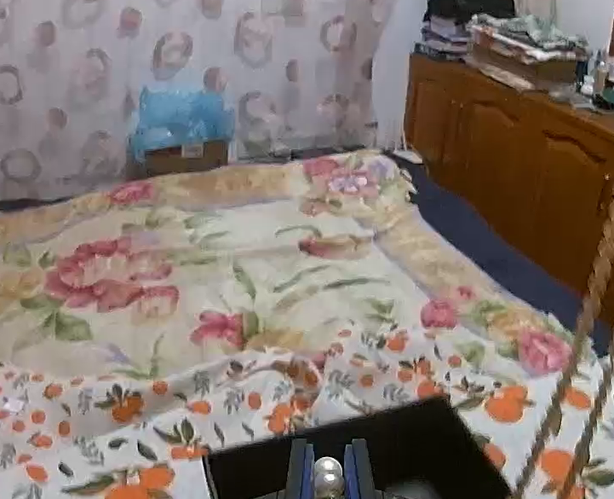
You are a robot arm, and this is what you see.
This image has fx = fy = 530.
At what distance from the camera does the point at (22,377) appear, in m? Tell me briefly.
Its depth is about 0.69 meters.

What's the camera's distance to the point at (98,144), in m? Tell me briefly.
That's 1.88 meters.

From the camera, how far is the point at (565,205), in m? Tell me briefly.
It's 1.50 meters away.

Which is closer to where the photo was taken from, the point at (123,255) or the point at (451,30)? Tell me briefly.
Closer: the point at (123,255)

